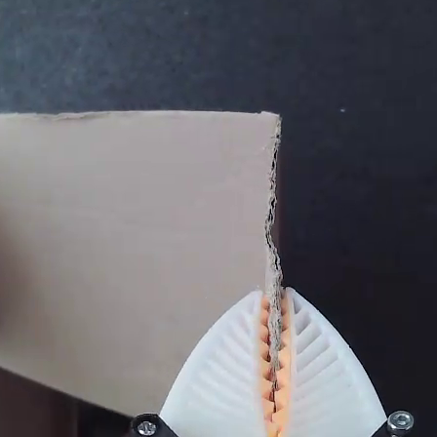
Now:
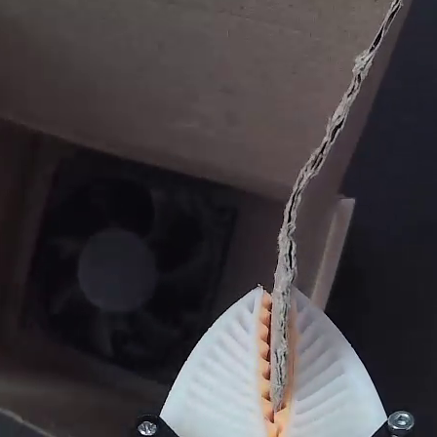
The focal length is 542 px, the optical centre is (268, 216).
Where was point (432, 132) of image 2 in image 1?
[426, 295]
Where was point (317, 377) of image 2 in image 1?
moved
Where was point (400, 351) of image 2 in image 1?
out of view
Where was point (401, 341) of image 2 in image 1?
out of view
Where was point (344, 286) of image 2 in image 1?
out of view
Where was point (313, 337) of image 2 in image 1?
moved
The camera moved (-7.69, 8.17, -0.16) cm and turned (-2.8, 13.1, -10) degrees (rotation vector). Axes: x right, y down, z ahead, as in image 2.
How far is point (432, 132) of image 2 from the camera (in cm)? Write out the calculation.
Same point in image 1: (426, 295)
Lens distortion: too large to triangulate
Depth by eye ≈ 27.9 cm
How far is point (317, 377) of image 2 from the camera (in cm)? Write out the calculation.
Same point in image 1: it moved, so can't triangulate
Depth by eye ≈ 12.2 cm
